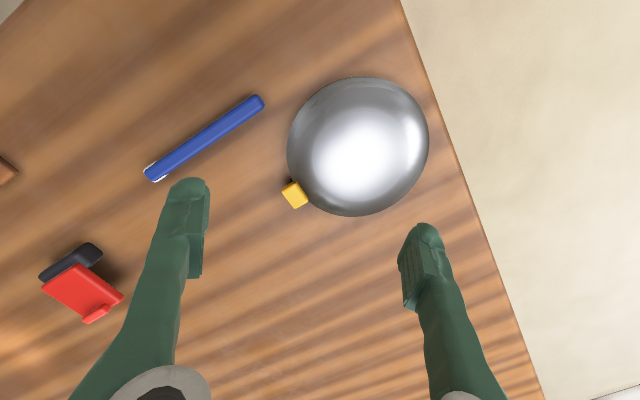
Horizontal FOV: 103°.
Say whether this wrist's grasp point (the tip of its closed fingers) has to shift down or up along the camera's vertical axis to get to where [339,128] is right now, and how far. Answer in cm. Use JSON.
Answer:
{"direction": "up", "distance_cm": 8.4}

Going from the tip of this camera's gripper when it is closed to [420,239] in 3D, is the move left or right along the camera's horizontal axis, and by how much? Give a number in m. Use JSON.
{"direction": "right", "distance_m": 0.053}

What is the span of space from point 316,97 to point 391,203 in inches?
5.73

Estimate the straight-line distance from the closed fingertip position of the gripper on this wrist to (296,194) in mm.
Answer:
151

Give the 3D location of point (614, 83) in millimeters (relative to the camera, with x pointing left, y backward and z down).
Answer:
(-1152, -1008, -456)

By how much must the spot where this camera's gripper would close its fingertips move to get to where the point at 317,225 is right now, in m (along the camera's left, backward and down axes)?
(-0.001, -0.193, 0.020)

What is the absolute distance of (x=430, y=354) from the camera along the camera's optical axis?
8.5cm

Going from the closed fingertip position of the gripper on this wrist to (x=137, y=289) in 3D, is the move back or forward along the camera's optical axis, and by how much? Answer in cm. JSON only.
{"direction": "back", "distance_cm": 6.8}

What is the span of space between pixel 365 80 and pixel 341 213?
0.473 feet

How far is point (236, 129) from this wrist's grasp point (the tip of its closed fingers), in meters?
0.181

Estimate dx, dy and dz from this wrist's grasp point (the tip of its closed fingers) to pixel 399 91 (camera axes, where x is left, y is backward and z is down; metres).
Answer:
(-0.081, -0.115, -0.118)

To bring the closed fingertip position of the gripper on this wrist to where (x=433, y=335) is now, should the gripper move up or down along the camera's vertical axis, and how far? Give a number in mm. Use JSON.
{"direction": "down", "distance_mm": 33}

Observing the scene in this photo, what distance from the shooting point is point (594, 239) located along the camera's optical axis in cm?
135.3

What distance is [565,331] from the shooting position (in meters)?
1.687

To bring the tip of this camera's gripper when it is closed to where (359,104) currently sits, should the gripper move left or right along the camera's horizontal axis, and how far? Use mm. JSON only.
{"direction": "right", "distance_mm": 42}

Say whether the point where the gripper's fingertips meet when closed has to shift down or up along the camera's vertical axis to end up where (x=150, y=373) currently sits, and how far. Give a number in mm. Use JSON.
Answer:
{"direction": "down", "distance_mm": 20}

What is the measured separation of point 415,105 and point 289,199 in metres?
0.162

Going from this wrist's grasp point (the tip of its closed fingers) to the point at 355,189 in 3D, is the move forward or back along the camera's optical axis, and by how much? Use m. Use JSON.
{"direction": "forward", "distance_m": 0.151}

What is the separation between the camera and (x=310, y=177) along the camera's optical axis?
279 mm

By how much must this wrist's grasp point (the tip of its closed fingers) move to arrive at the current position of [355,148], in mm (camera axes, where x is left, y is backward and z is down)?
(-41, -130, -66)
